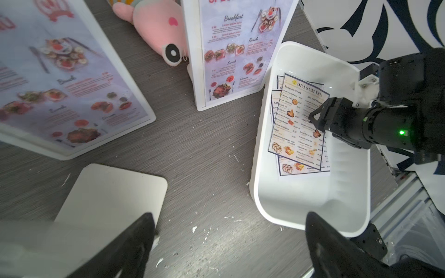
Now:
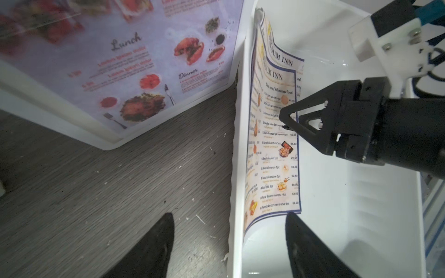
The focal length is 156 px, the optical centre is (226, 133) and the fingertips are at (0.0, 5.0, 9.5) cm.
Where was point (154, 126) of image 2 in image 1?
[219, 104]
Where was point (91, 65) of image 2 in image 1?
[219, 68]
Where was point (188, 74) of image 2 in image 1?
[244, 79]
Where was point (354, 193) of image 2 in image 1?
[334, 168]
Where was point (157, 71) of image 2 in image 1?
[234, 74]
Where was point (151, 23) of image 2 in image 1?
[241, 57]
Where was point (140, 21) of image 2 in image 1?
[238, 56]
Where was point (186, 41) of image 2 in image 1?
[248, 64]
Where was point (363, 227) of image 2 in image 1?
[338, 190]
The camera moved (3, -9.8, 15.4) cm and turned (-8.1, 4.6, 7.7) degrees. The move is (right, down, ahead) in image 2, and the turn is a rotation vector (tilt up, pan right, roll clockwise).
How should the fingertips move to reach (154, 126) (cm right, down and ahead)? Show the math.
Match in image 1: (219, 104)
Lens distortion: small
Corrected for the turn = (219, 104) rotated by (8.1, -4.6, -7.7) degrees = (200, 82)
Shift in x = 200 - 154 = 46 px
Pixels from centre = 200 - 226 = -26 px
Depth = (focal length × move right - pixels from centre × move ahead) / shift = (156 × 3 - (-26) × 15.4) / 46 = (468 - (-400.4)) / 46 = 868.4 / 46 = 18.9 cm
Right of the camera = (x - centre x) × depth / focal length = (154 - 226) × 18.9 / 156 = -8.7 cm
Down from the camera = (y - centre y) × depth / focal length = (126 - 133) × 18.9 / 156 = -0.8 cm
Offset = (right, down, depth) - fingertips = (-8.7, -0.8, 18.9) - (0.0, 5.0, 9.5) = (-8.7, -5.8, 9.4) cm
If I closed now, would that point be between the fingertips? no
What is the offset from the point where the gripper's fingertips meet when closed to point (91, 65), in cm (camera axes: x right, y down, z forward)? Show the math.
Match in image 1: (219, 68)
Lens distortion: small
Corrected for the turn = (219, 68) rotated by (8.1, -4.6, -7.7) degrees = (194, 42)
Shift in x = 194 - 91 = 103 px
Pixels from centre = 194 - 226 = -32 px
Depth = (focal length × move right - pixels from centre × move ahead) / shift = (156 × 3 - (-32) × 15.4) / 103 = (468 - (-492.8)) / 103 = 960.8 / 103 = 9.3 cm
Right of the camera ≈ -8.2 cm
Down from the camera ≈ -3.8 cm
Offset = (right, down, depth) - fingertips = (-8.2, -3.8, 9.3) - (0.0, 5.0, 9.5) = (-8.2, -8.8, -0.2) cm
If I closed now, would that point be between the fingertips? no
